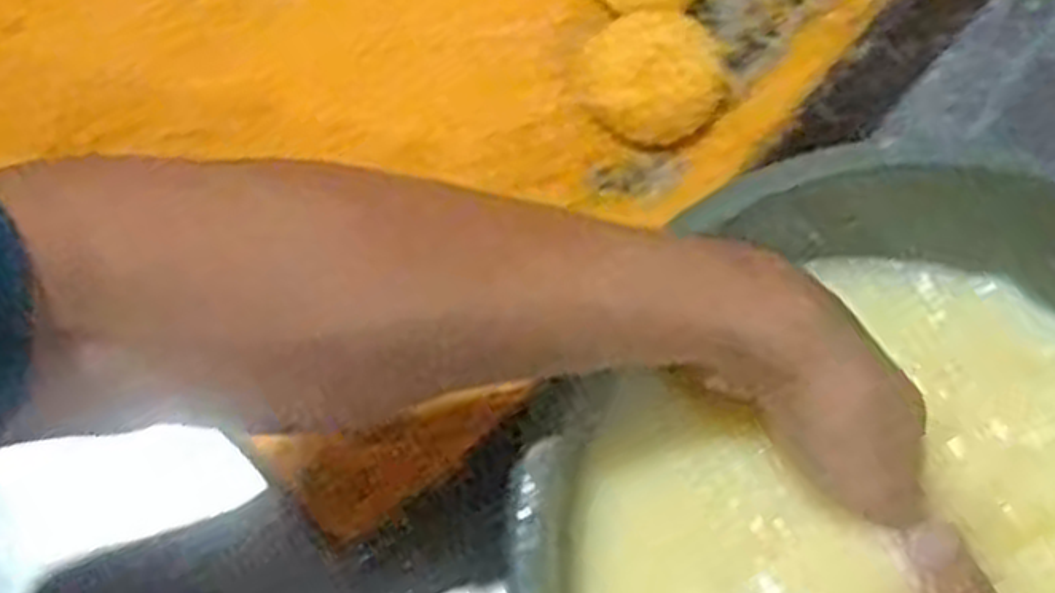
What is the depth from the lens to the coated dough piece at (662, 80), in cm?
54.9
